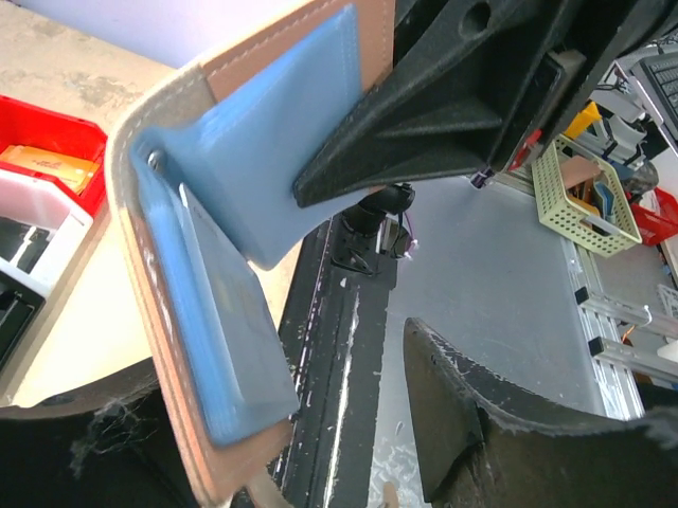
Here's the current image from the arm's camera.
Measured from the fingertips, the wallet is 7.1 cm away.
